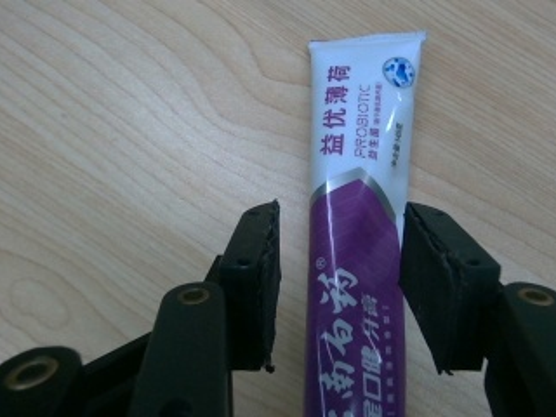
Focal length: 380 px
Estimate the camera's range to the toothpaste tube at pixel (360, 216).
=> Along the camera's viewing axis, the toothpaste tube at pixel (360, 216) is 4.7 inches out.
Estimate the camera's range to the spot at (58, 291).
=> Along the camera's viewing axis, the spot at (58, 291) is 5.6 inches out.
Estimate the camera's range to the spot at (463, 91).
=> Along the camera's viewing axis, the spot at (463, 91) is 5.9 inches out.
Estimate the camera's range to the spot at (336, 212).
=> Along the camera's viewing axis, the spot at (336, 212) is 4.7 inches out.
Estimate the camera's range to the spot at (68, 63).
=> Along the camera's viewing axis, the spot at (68, 63) is 6.4 inches out.
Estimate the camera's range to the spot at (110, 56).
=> Along the camera's viewing axis, the spot at (110, 56) is 6.4 inches out.
